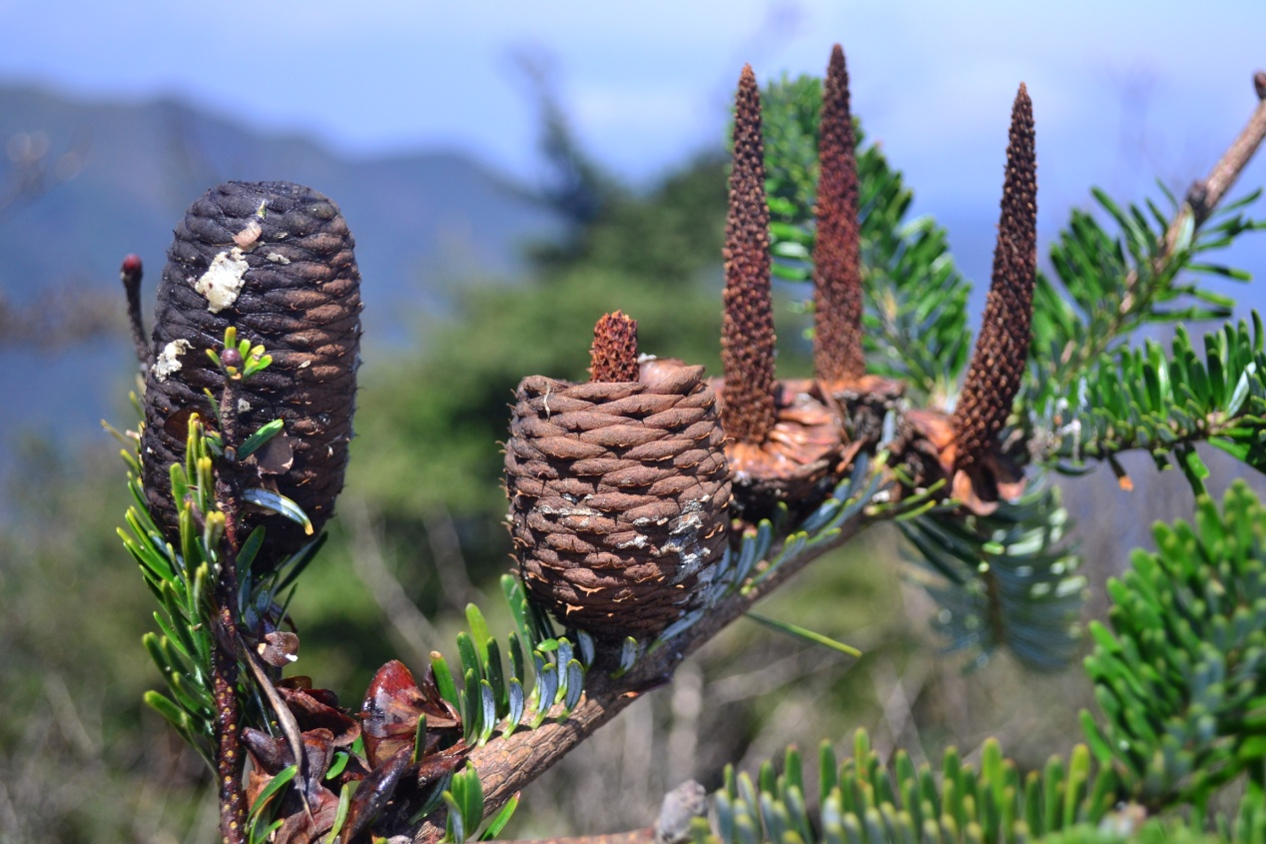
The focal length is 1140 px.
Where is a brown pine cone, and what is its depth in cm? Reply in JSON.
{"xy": [279, 311], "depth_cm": 18.4}
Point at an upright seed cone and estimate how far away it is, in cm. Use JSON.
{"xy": [749, 390], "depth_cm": 22.1}
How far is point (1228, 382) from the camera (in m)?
0.212
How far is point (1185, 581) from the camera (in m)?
0.143
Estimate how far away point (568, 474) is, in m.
0.191
